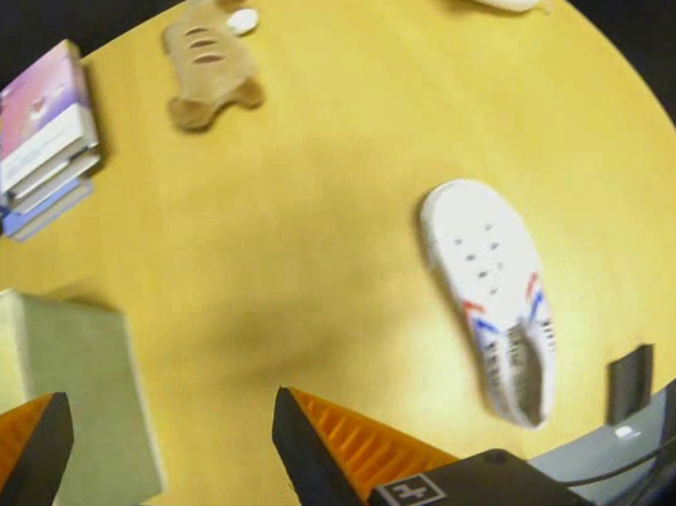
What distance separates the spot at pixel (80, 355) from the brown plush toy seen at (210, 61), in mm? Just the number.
396
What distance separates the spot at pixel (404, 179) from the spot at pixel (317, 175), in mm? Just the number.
91
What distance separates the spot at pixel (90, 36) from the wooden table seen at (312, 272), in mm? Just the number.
669
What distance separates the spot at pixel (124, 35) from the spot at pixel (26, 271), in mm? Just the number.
511
